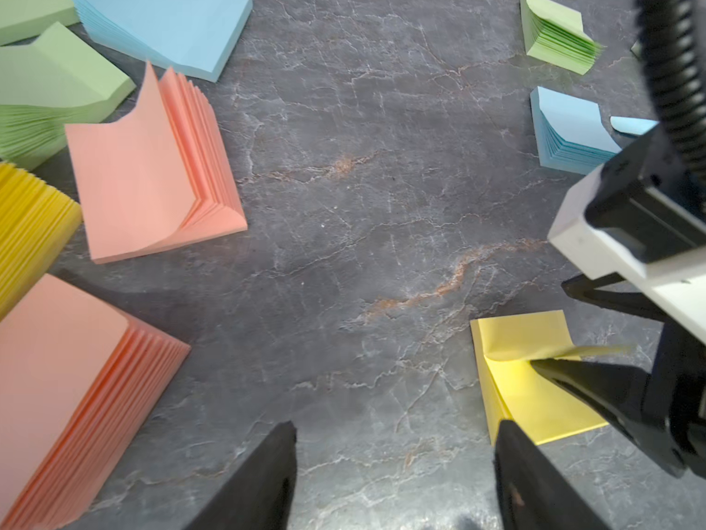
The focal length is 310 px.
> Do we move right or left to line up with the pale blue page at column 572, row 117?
That's right.
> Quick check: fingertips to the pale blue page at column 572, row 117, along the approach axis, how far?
The pale blue page at column 572, row 117 is 26.1 centimeters ahead.
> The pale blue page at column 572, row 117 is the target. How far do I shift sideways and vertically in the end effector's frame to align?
The gripper should go 17.5 centimeters to the right and 6.8 centimeters up.
